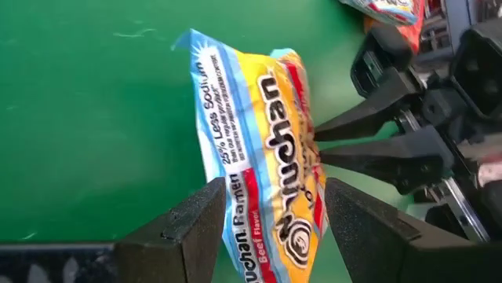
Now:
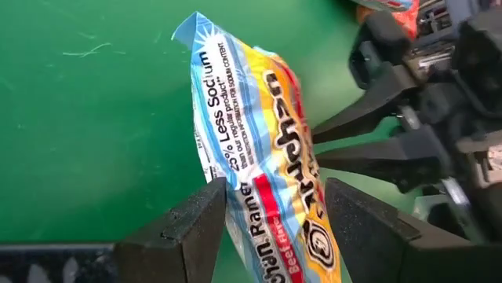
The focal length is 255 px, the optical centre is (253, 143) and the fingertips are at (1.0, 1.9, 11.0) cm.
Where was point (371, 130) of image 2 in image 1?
[373, 134]
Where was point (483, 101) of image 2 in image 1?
[479, 106]
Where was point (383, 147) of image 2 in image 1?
[387, 145]
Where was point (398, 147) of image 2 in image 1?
[403, 145]
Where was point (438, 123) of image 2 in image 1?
[440, 125]
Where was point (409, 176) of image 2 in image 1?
[410, 176]
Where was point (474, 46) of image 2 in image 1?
[475, 53]
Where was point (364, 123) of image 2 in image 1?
[366, 126]
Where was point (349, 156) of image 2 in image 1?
[353, 153]
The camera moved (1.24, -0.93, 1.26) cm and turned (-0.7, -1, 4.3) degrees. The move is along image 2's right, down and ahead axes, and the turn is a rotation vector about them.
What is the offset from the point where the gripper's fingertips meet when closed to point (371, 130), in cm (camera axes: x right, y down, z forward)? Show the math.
Match in image 1: (373, 134)
Lens distortion: small
Without the rotation = (373, 134) rotated by (0.7, 1, -4.3) degrees = (377, 122)
Parallax in y = 122 - 130 = -8 px, too small to triangulate
Depth ~ 21.7 cm
Right of the camera = (x - centre x) * depth / focal length = (371 - 253) * 21.7 / 255 = 10.0 cm
Down from the camera = (y - centre y) * depth / focal length = (130 - 143) * 21.7 / 255 = -1.1 cm
Offset = (right, down, depth) - fingertips = (10.0, -1.1, 21.7) - (1.0, 1.9, 11.0) = (9.0, -3.0, 10.7) cm
Between the fingers? no
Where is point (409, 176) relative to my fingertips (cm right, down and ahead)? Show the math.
Match in image 1: (410, 176)
Lens distortion: small
Without the rotation = (410, 176) rotated by (0.7, 1, -4.3) degrees = (418, 161)
Parallax in y = 161 - 176 = -15 px
Pixels from centre = 161 - 143 = 18 px
Depth = (focal length * move down - pixels from centre * move ahead) / parallax = (255 * (-0.93) - 18 * 1.26) / (-15) = (-237.15 - 22.68) / (-15) = -259.83 / (-15) = 17.3 cm
Right of the camera = (x - centre x) * depth / focal length = (409 - 253) * 17.3 / 255 = 10.6 cm
Down from the camera = (y - centre y) * depth / focal length = (176 - 143) * 17.3 / 255 = 2.2 cm
Offset = (right, down, depth) - fingertips = (10.6, 2.2, 17.3) - (1.0, 1.9, 11.0) = (9.6, 0.3, 6.3) cm
Between the fingers? no
